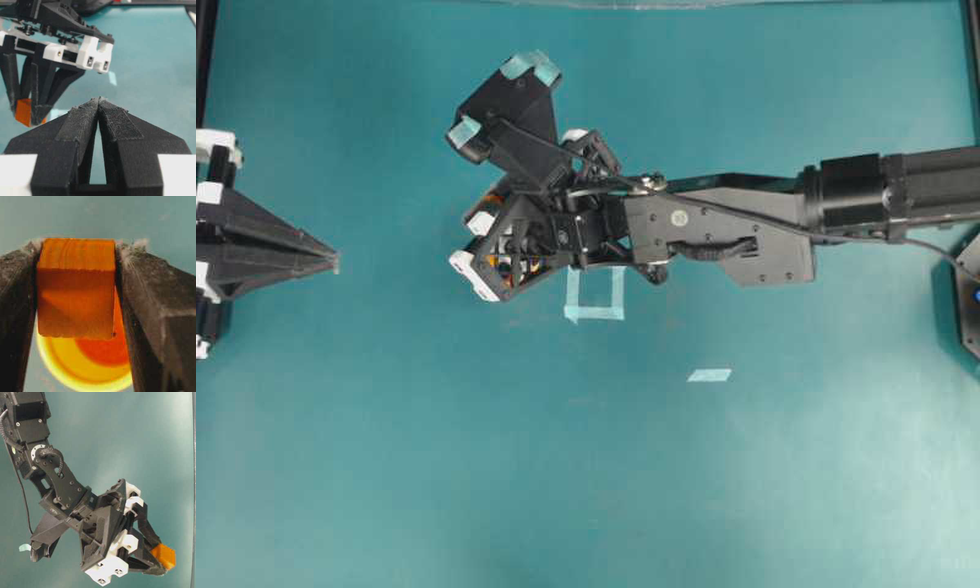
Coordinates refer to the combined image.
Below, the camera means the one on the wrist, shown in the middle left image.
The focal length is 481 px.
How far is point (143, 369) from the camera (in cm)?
11.8
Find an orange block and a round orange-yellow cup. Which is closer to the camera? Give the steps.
Orange block: at (76, 285), depth ≈ 13.2 cm
Round orange-yellow cup: at (86, 369), depth ≈ 22.9 cm
Compare the depths: 13.2 < 22.9
Closer to the camera: orange block
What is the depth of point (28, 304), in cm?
13.1
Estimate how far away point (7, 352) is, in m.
0.120
